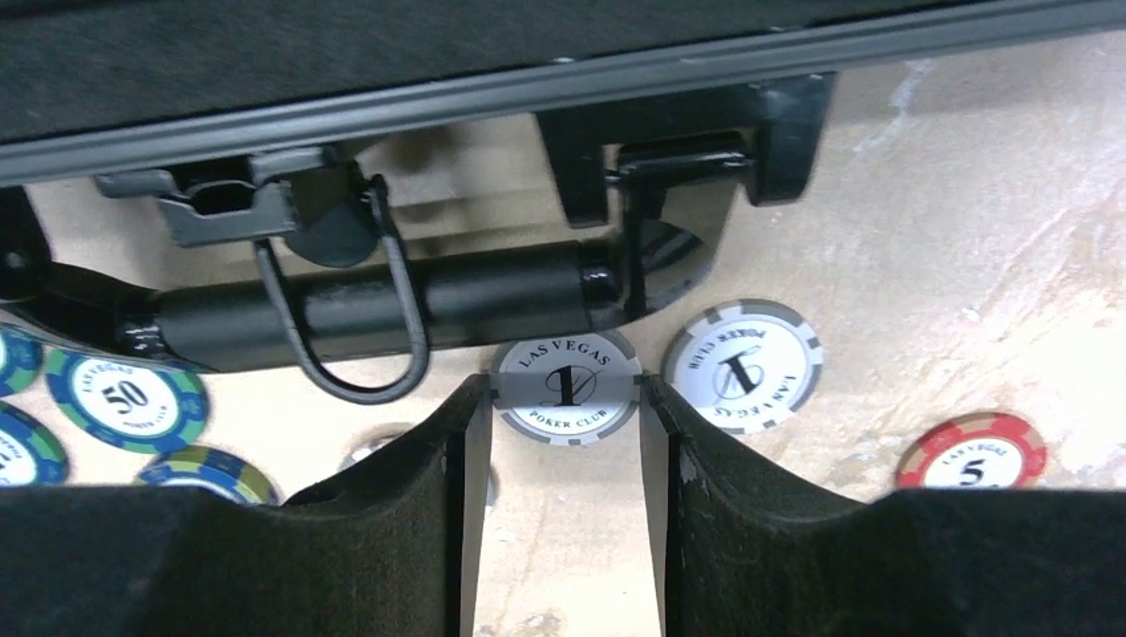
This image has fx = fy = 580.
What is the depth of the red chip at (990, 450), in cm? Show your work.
Physical span ≈ 3.8 cm
Opposite edges: (908, 450), (1046, 450)
Span in the image = 1046 - 908 = 138 px
Depth = focal length × physical span / span in the image = 580 × 3.8 / 138 = 16.0 cm
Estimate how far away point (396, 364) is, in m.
0.15
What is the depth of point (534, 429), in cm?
15.5
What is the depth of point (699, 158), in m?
0.08
